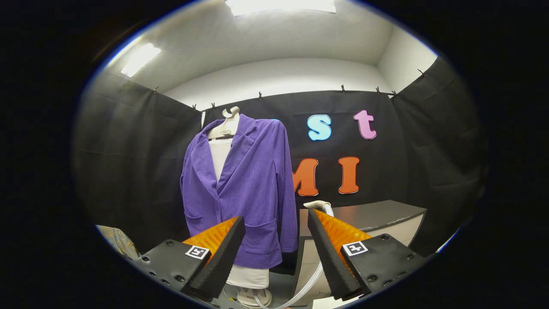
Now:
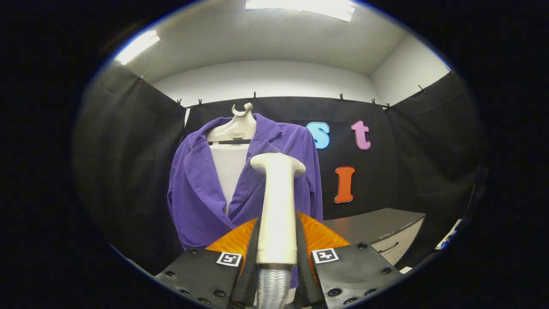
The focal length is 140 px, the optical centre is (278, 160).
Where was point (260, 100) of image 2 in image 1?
[264, 99]
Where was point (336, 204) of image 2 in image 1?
[340, 194]
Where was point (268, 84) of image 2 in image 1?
[274, 82]
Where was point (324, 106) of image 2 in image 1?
[325, 99]
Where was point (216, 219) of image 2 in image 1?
[208, 194]
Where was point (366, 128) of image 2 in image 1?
[370, 118]
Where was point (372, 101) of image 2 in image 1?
[376, 90]
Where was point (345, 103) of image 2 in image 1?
[346, 94]
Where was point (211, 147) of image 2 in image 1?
[209, 142]
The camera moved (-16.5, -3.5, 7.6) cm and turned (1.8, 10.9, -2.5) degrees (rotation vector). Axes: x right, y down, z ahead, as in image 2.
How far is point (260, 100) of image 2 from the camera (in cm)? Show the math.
In image 1: (264, 99)
Lens distortion: too large to triangulate
Estimated depth ~ 114.7 cm
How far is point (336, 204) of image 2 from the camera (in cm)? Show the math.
In image 1: (340, 194)
Lens distortion: too large to triangulate
Estimated depth ~ 94.4 cm
